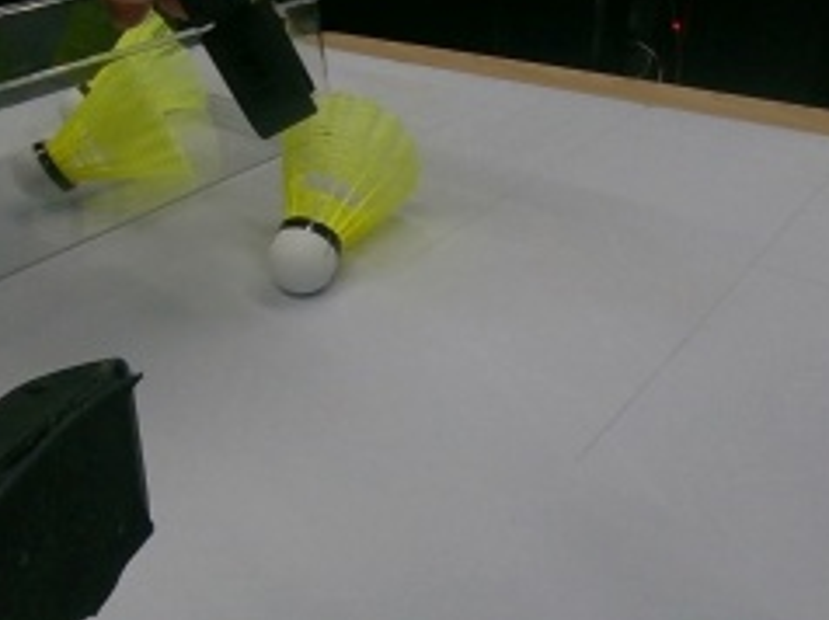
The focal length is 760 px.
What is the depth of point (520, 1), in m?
1.408
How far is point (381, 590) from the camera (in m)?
0.189
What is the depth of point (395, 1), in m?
1.394
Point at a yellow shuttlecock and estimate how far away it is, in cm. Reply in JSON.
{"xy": [350, 161], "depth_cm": 30.3}
